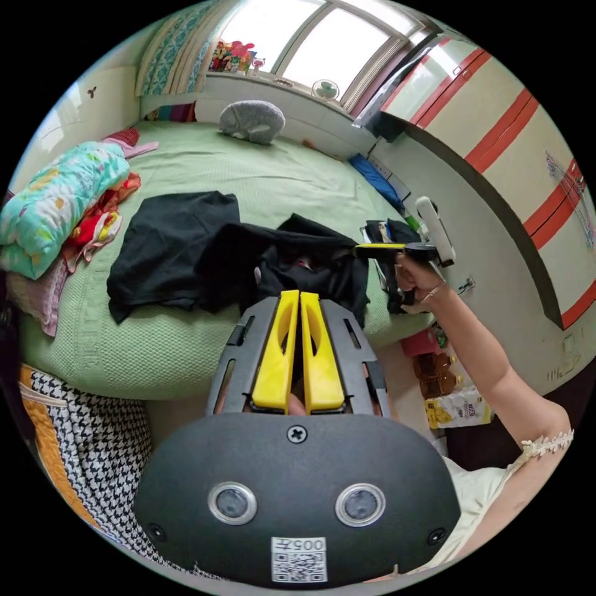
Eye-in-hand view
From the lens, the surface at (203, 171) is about 51.2 cm away.
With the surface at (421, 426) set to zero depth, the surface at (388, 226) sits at -42.9 cm.
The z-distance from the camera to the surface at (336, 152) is 135.7 cm.
